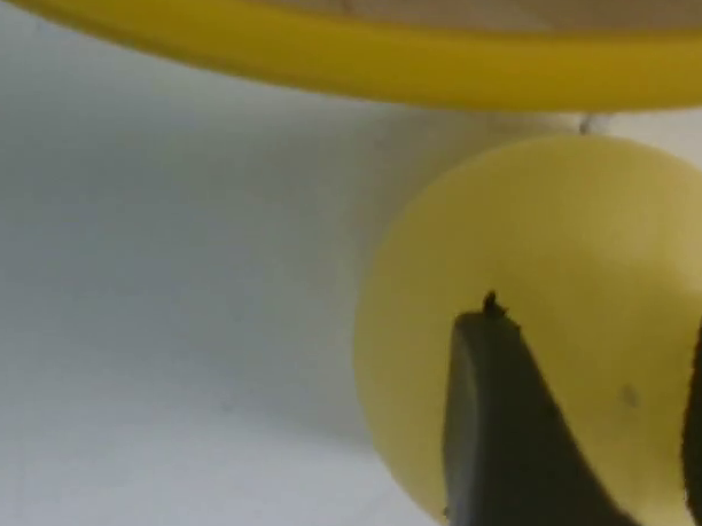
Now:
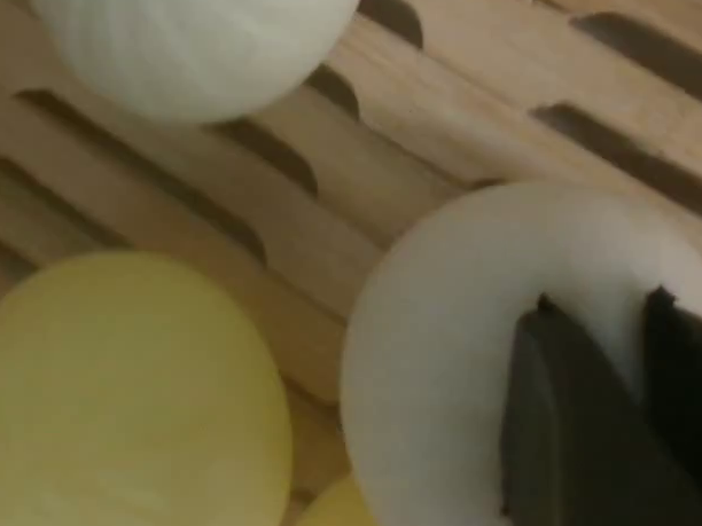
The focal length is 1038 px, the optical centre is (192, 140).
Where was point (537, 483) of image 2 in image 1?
on the gripper
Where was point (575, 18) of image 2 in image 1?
out of view
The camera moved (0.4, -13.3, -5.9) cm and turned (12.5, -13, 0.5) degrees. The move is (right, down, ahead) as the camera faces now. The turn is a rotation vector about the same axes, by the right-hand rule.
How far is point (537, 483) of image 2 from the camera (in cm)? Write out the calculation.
Match in image 1: it moves with the camera, so can't triangulate
Estimated depth ≈ 8.4 cm
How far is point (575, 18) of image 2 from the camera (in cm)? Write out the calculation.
Match in image 1: out of view, so can't triangulate
Estimated depth ≈ 15.5 cm
